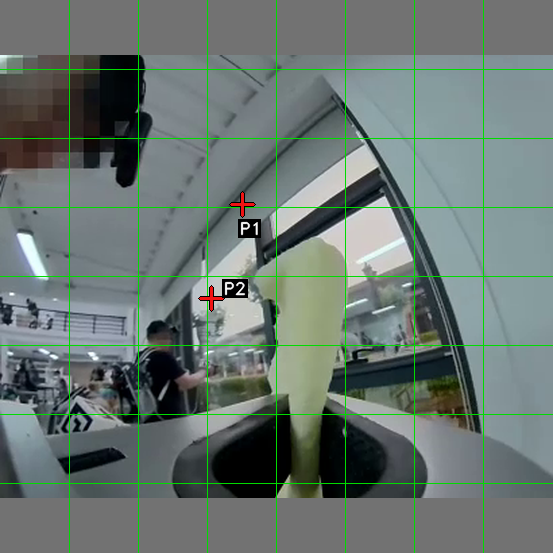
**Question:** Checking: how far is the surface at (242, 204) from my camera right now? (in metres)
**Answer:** About 1.59 m from the camera.

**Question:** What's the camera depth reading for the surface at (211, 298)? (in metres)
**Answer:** 1.89 m or so.

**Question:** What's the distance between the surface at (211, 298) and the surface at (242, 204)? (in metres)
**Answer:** About 0.90 m apart.

